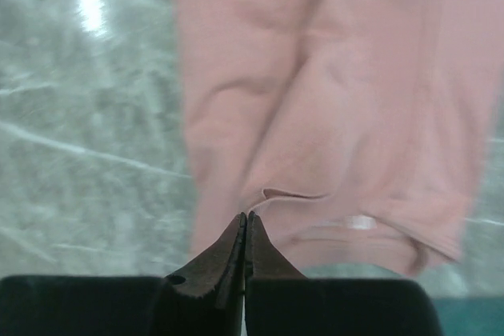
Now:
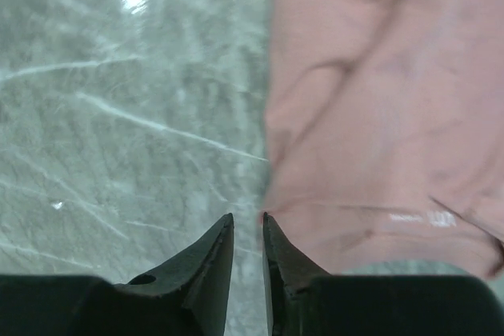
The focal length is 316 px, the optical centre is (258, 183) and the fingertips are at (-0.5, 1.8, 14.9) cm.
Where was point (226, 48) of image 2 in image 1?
[137, 73]
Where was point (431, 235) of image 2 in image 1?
[352, 238]
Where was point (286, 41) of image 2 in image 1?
[194, 63]
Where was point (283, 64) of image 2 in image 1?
[194, 84]
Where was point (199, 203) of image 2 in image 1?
[125, 222]
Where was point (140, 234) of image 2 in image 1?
[68, 256]
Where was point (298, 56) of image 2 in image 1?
[209, 77]
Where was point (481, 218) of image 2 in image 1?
[395, 220]
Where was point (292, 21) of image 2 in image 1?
[198, 45]
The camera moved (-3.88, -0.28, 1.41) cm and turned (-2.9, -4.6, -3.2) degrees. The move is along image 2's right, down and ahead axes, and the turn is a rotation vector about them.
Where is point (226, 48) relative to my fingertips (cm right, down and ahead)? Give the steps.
Match in image 1: (137, 73)
Lens distortion: small
Corrected for the turn = (137, 73) rotated by (2.9, 4.6, 3.2) degrees = (170, 52)
Parallax in x = 170 - 226 = -56 px
Pixels from centre = 170 - 258 = -88 px
Depth = (focal length * move right - pixels from centre * move ahead) / parallax = (316 * (-3.88) - (-88) * 1.41) / (-56) = (-1226.08 - (-124.08)) / (-56) = -1102 / (-56) = 19.7 cm
Right of the camera = (x - centre x) * depth / focal length = (226 - 258) * 19.7 / 316 = -2.0 cm
Down from the camera = (y - centre y) * depth / focal length = (48 - 183) * 19.7 / 316 = -8.4 cm
Offset = (right, down, depth) - fingertips = (-2.0, -8.4, 19.7) - (-0.5, 1.8, 14.9) = (-1.5, -10.2, 4.8) cm
Between the fingers? no
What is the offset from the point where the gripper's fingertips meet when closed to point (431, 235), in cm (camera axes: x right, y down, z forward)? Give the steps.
Match in image 1: (352, 238)
Lens distortion: small
Corrected for the turn = (352, 238) rotated by (2.9, 4.6, 3.2) degrees = (377, 229)
Parallax in x = 377 - 431 = -54 px
Pixels from centre = 377 - 258 = 119 px
Depth = (focal length * move right - pixels from centre * move ahead) / parallax = (316 * (-3.88) - 119 * 1.41) / (-54) = (-1226.08 - 167.79) / (-54) = -1393.87 / (-54) = 25.8 cm
Right of the camera ~ 14.3 cm
Down from the camera ~ 4.3 cm
Offset = (right, down, depth) - fingertips = (14.3, 4.3, 25.8) - (-0.5, 1.8, 14.9) = (14.8, 2.5, 10.9) cm
Between the fingers? no
